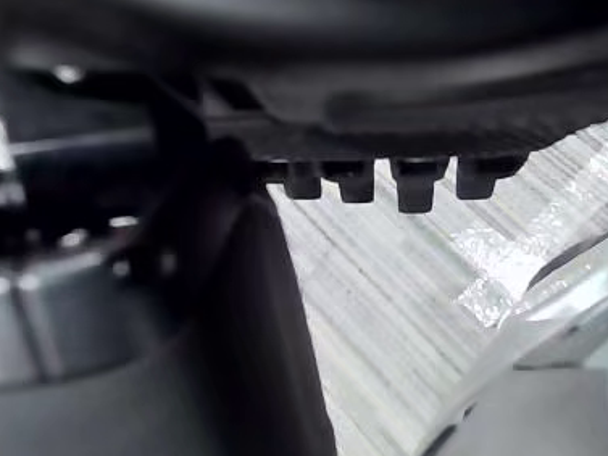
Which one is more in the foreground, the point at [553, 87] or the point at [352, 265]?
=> The point at [553, 87].
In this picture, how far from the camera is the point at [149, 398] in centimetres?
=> Around 5.2 centimeters.
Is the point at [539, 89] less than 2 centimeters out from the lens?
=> No.
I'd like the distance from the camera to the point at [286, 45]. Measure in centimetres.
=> Around 5.2 centimeters.
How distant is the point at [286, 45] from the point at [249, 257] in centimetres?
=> Around 2.6 centimeters.
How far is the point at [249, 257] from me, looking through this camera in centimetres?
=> Around 6.3 centimeters.
